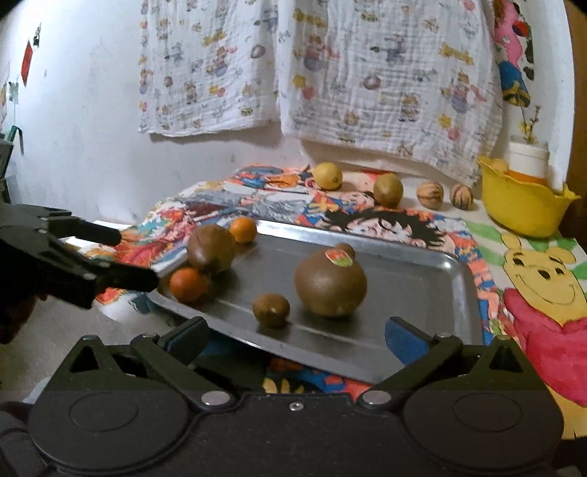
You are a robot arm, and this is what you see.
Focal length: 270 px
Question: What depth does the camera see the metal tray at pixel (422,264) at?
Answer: 293 mm.

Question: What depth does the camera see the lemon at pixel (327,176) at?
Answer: 509 mm.

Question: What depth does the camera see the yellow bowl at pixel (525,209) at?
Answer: 321 mm.

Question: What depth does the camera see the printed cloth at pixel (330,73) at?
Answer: 472 mm.

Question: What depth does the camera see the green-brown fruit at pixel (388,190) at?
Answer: 431 mm.

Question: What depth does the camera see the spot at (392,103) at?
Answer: 468 mm.

